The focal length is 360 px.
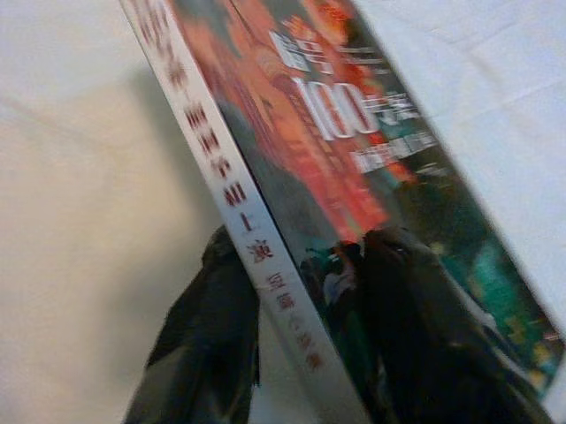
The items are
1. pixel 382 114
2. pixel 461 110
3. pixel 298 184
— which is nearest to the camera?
pixel 298 184

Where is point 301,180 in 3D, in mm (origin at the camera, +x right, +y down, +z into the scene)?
(4, -8, 93)

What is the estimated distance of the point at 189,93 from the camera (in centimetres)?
7.3

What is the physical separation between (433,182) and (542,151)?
0.078 metres

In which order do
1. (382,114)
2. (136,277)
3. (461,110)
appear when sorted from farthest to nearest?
(461,110) → (382,114) → (136,277)

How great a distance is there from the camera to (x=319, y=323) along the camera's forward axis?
0.069 meters

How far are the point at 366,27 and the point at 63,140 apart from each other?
150 mm

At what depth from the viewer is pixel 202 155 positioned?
71 mm

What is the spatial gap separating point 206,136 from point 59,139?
0.351 ft

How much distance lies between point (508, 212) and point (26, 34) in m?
0.232

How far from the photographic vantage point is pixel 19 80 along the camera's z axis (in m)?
0.150

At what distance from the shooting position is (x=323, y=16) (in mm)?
163

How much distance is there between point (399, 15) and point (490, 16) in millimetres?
58

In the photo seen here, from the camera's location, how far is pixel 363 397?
0.069m

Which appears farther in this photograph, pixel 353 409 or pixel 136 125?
pixel 136 125

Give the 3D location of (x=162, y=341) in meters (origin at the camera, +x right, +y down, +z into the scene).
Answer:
(-0.021, 0.022, 0.062)

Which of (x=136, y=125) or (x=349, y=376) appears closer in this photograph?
(x=349, y=376)

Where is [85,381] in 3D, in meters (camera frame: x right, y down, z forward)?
(-0.066, 0.055, 0.119)

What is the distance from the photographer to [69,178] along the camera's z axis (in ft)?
0.462

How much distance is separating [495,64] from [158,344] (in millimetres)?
220

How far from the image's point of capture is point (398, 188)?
0.142 m

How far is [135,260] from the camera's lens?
13.5cm

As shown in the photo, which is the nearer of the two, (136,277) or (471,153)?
(136,277)
